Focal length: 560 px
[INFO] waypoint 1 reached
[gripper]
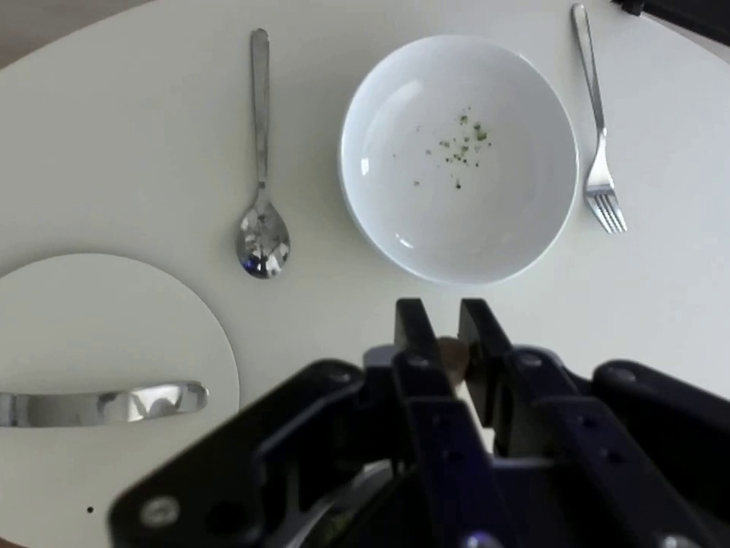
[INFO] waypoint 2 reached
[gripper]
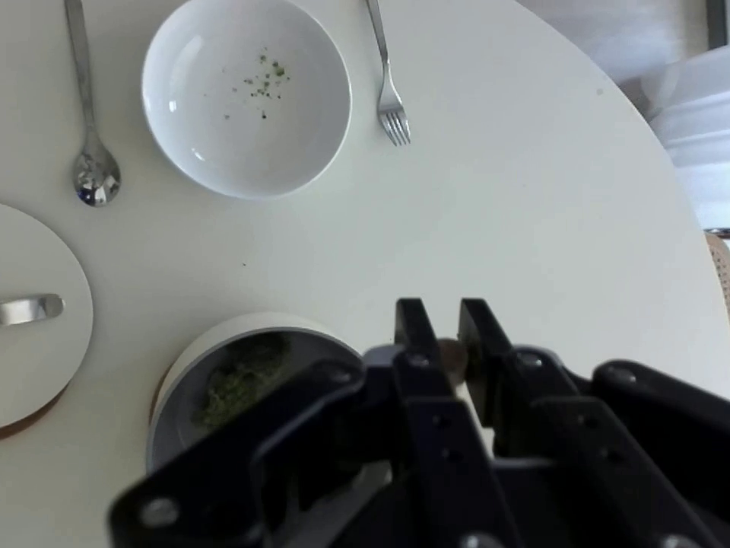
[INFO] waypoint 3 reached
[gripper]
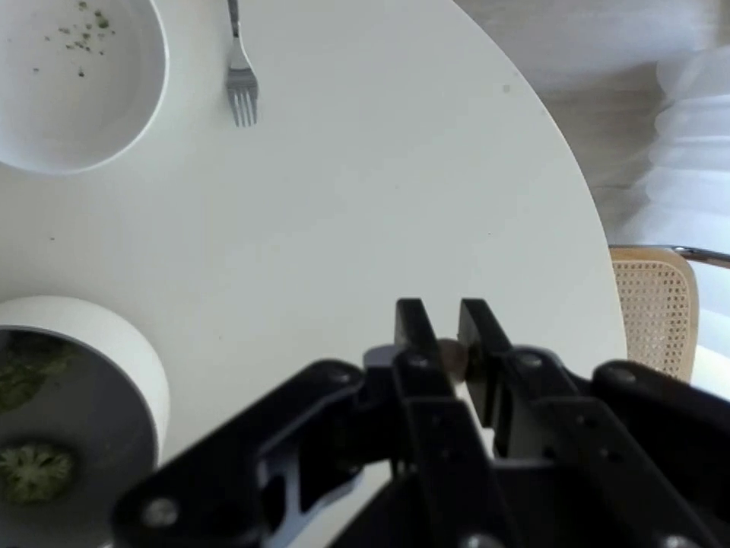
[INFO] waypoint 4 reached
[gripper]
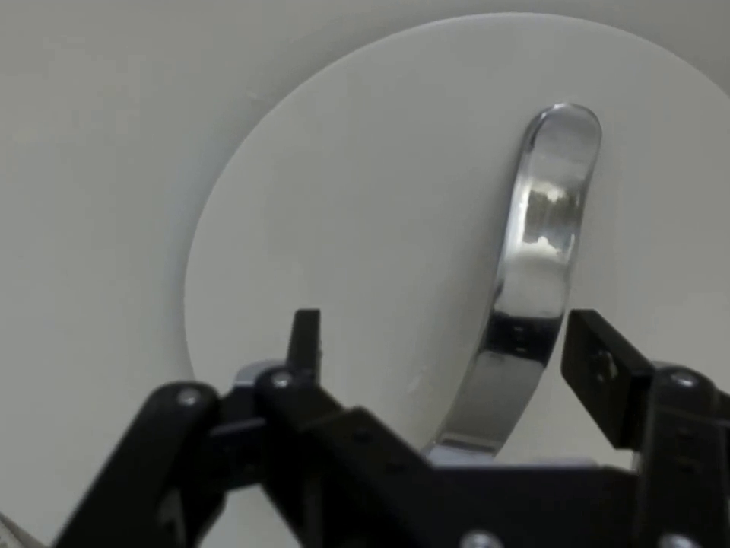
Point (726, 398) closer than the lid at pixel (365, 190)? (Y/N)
Y
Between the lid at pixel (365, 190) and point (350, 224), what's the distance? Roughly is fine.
12 millimeters
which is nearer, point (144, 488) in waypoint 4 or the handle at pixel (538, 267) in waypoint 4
point (144, 488) in waypoint 4
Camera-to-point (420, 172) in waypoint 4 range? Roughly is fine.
176 millimeters
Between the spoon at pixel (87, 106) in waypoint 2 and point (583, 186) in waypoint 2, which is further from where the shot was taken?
point (583, 186) in waypoint 2
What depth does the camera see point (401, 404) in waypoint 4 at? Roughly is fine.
210 millimeters
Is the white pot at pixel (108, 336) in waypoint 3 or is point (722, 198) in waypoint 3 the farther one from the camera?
point (722, 198) in waypoint 3
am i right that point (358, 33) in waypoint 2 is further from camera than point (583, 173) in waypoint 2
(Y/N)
N
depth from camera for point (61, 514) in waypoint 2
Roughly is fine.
512 millimeters
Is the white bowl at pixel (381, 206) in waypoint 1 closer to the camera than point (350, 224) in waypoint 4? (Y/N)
N
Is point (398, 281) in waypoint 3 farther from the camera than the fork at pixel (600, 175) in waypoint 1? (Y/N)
Y
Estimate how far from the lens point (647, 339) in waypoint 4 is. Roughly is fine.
196 millimeters
